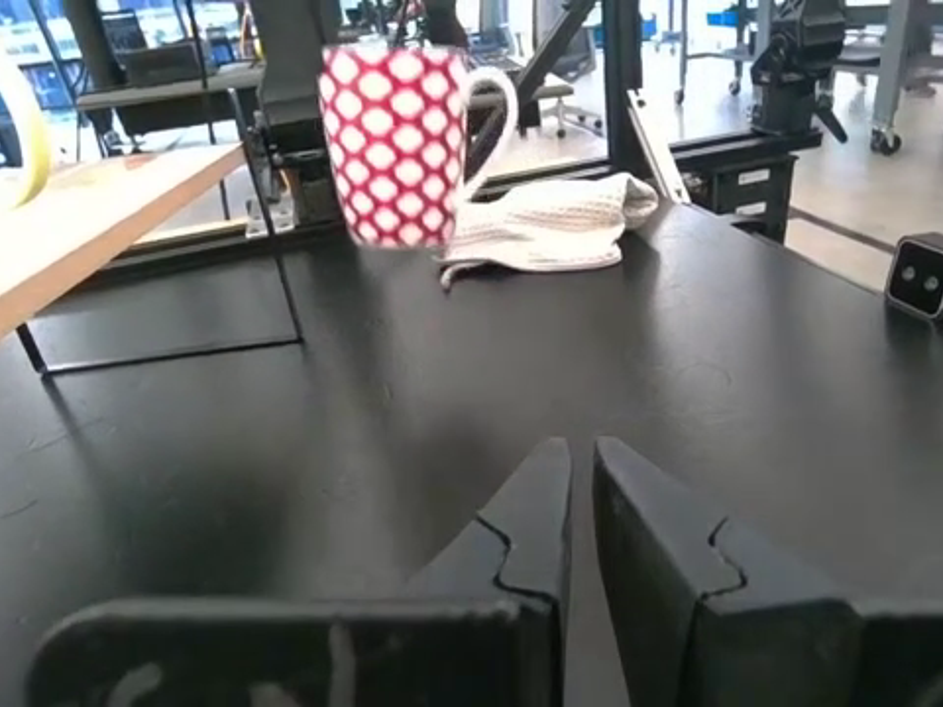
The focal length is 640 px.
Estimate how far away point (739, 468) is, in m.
0.317
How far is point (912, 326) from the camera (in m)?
0.412
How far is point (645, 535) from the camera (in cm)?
7.4
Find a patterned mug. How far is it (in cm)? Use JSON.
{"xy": [393, 91], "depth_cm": 33.4}
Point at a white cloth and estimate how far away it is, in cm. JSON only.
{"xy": [551, 226], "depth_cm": 56.8}
